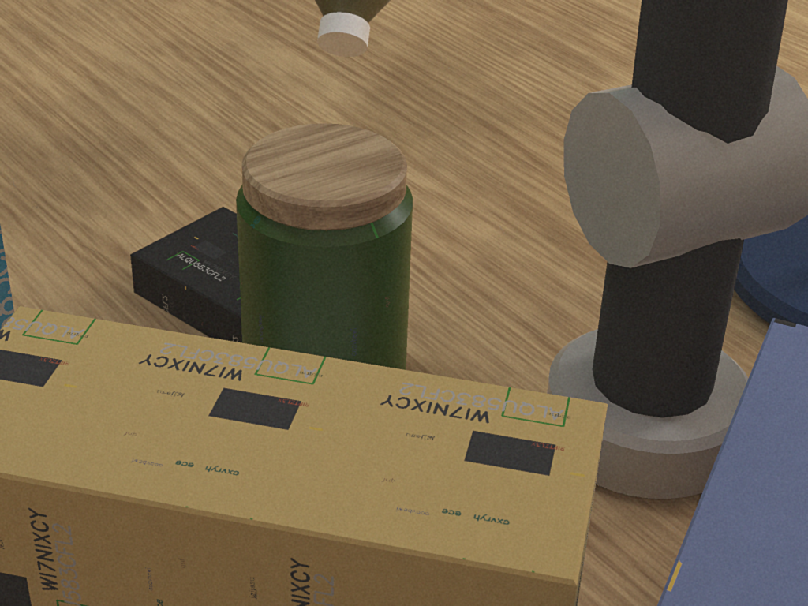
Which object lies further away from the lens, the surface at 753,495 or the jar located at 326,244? The jar located at 326,244.
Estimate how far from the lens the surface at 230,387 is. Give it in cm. 32.8 cm.
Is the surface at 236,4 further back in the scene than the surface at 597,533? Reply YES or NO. YES.
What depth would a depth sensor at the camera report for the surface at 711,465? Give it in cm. 62.0 cm.
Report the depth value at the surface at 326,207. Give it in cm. 58.4 cm.
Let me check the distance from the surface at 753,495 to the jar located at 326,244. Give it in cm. 29.9 cm.
